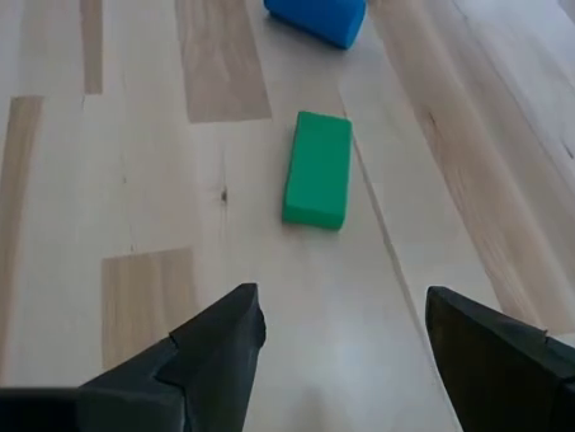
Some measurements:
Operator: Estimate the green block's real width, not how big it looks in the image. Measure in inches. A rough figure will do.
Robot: About 1 inch
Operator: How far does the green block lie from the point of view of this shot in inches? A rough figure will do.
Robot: About 8 inches
